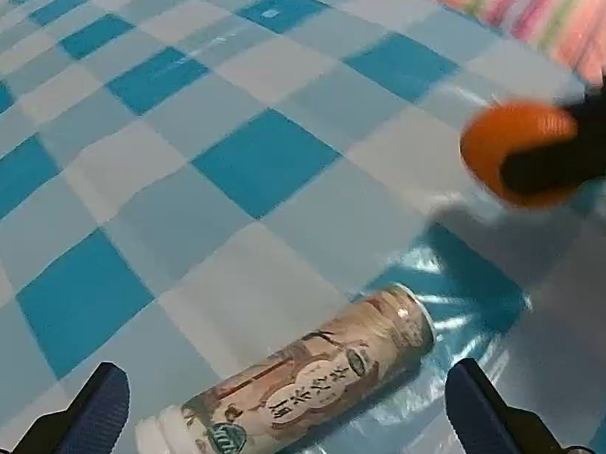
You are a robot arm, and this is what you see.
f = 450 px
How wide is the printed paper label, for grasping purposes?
The width across the printed paper label works out to 3 centimeters.

